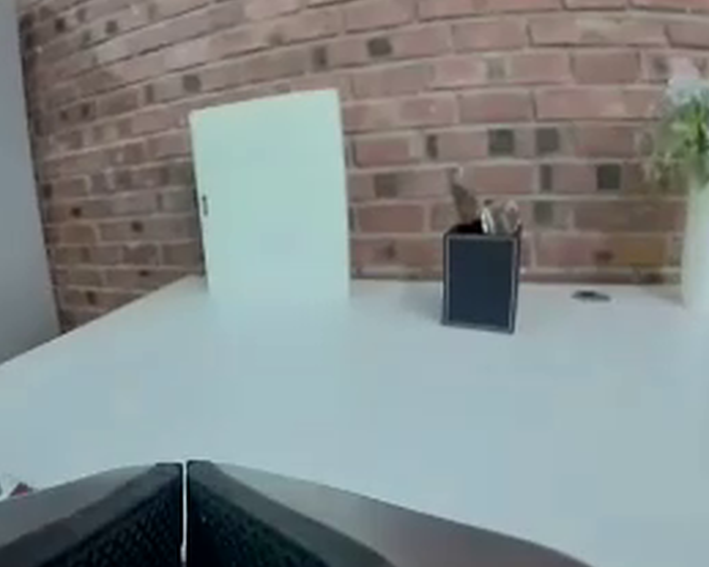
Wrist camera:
**Need the closer of point (485, 346) and point (349, 436) to the camera. Tell me briefly.**
Pretty sure it's point (349, 436).

**Give a pixel on the pen holder, and its distance along the optical axis in centimeters.**
(480, 278), 52 centimetres

